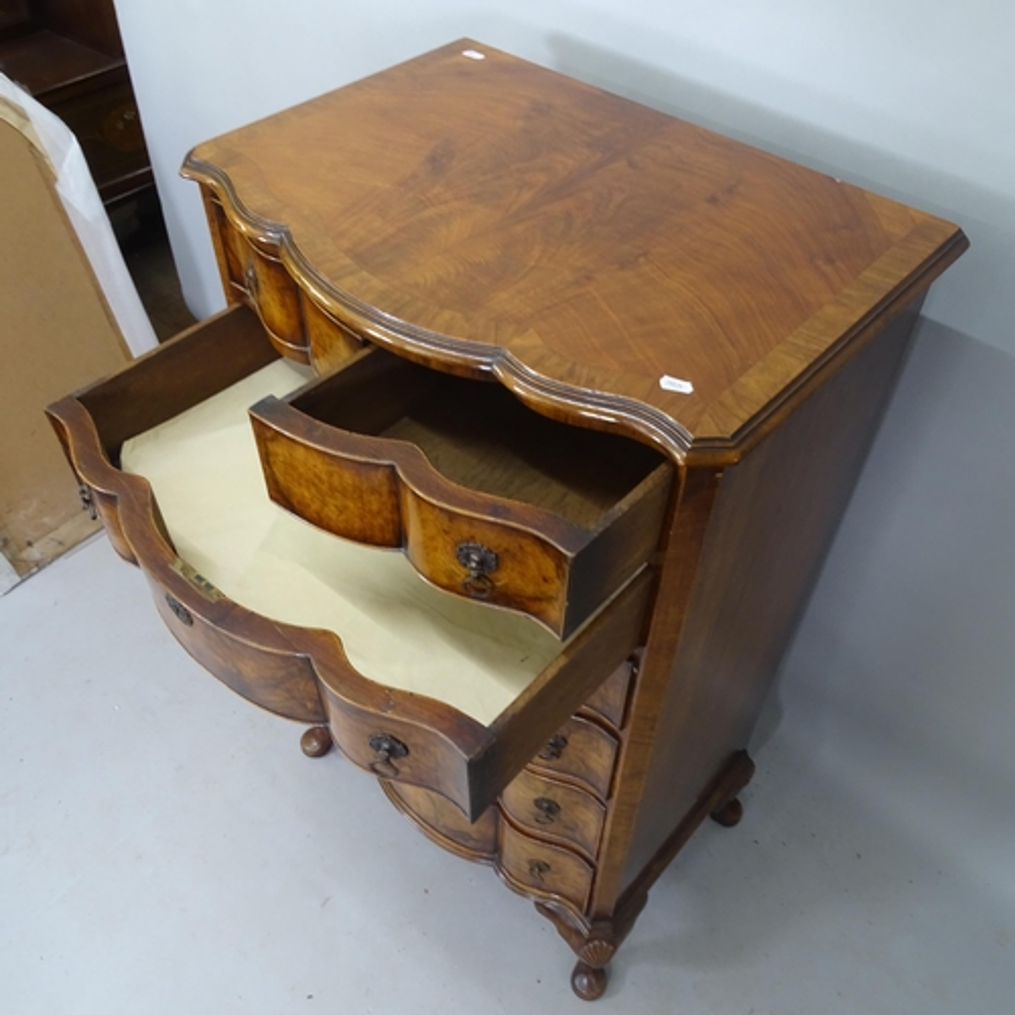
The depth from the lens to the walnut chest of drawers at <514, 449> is 1.76 metres.
